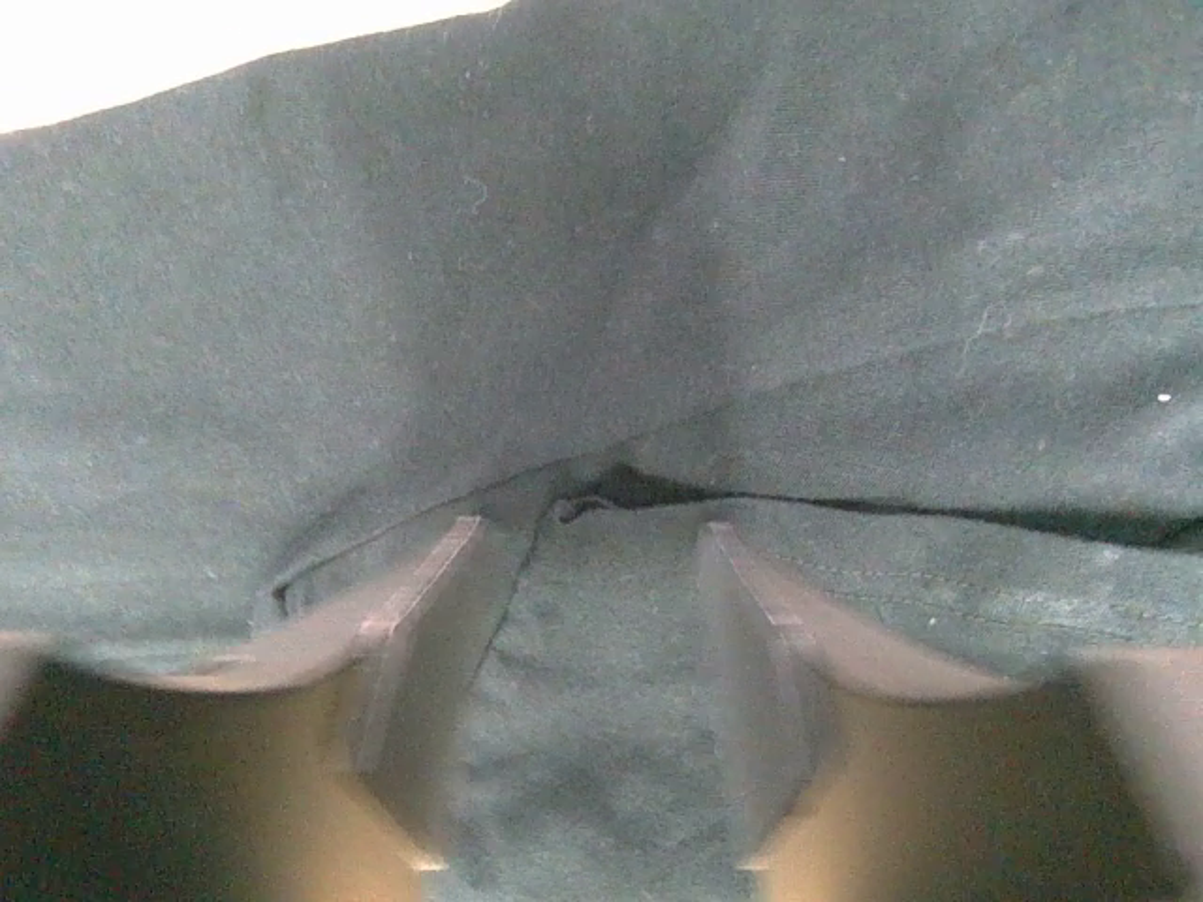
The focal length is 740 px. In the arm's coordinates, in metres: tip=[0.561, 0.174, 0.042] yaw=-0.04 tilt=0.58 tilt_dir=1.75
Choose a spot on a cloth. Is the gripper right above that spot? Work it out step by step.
Cloth: pixel (837, 273)
Going straight down, the gripper lands at: (600, 513)
Offset right in the picture ≈ 0.045 m
Offset up in the picture ≈ 0.053 m
Picture right, in the arm's axes = (cos(yaw), sin(yaw)) = (cos(-0.04), sin(-0.04)) = (0.999, -0.040)
Picture up, in the arm's axes = (-sin(yaw), cos(yaw)) = (0.040, 0.999)
Move = offset right × picture right + offset up × picture up = 0.045 × (0.999, -0.040) + 0.053 × (0.040, 0.999) = (0.047, 0.051) m
Goal = tip + move = (0.561, 0.174) + (0.047, 0.051) = (0.608, 0.225) m
Length of the move = √(0.047² + 0.051²) = 0.069 m
Lined up (within 0.02 m)? 0.069 ≥ 0.02, so no
